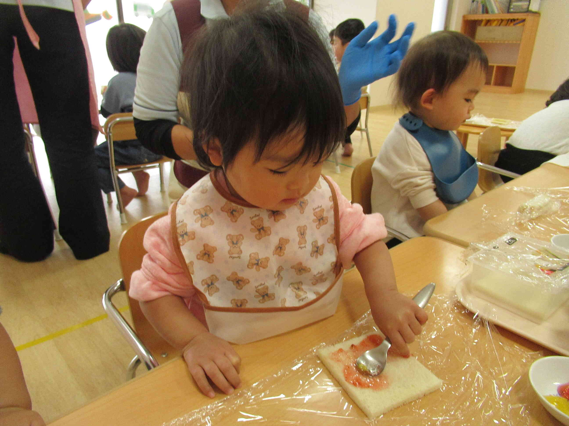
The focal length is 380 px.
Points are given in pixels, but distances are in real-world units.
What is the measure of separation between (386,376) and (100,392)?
1071mm

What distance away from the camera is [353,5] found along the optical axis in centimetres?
547

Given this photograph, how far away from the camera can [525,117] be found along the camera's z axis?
4.48 metres

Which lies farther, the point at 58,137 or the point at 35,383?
the point at 58,137

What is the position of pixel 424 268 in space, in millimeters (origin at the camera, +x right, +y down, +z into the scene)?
(275, 109, 744)

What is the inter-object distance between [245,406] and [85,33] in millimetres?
1851

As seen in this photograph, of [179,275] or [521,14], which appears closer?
[179,275]

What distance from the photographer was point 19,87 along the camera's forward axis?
1.95 metres

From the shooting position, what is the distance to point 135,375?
3.22 feet

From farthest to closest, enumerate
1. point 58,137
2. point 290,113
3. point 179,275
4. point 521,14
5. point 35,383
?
point 521,14 → point 58,137 → point 35,383 → point 179,275 → point 290,113

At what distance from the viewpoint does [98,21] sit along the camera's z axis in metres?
4.34

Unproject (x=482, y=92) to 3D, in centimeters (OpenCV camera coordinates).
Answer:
(333, -203, 640)

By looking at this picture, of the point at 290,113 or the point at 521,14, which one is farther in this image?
the point at 521,14

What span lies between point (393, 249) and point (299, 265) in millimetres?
229

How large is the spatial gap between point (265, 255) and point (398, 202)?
724 mm

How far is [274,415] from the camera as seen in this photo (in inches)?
18.0

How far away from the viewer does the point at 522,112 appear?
15.7 ft

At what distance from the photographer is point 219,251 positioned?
0.65m

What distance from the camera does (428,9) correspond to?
19.6 ft

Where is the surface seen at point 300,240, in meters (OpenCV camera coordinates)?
(0.03, 0.05, 0.71)

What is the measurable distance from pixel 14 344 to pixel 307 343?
1396 mm

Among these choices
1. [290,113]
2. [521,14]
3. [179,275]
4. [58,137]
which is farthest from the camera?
[521,14]

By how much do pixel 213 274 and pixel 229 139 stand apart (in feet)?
0.82
